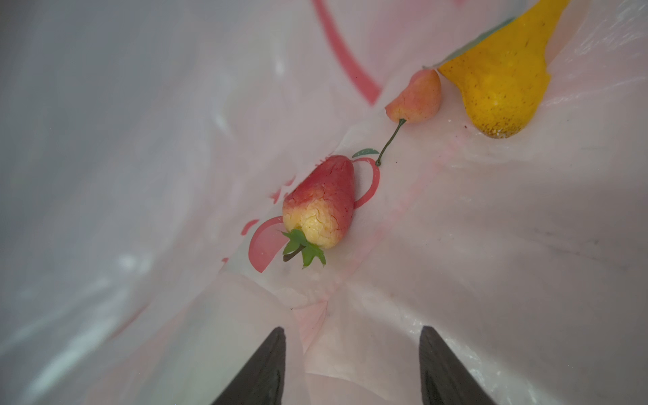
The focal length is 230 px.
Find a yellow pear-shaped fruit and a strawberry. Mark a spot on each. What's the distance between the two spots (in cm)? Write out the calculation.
Yellow pear-shaped fruit: at (500, 76), depth ~ 12.8 cm
Strawberry: at (318, 207), depth ~ 16.6 cm
Gap across the image ~ 12.6 cm
Depth gap = 16.6 - 12.8 = 3.8 cm
Total distance = sqrt(gap across the image**2 + depth gap**2) = sqrt(12.6**2 + 3.8**2) = 13.2 cm
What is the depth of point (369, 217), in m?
0.182
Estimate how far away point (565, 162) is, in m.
0.123
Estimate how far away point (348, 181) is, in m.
0.185
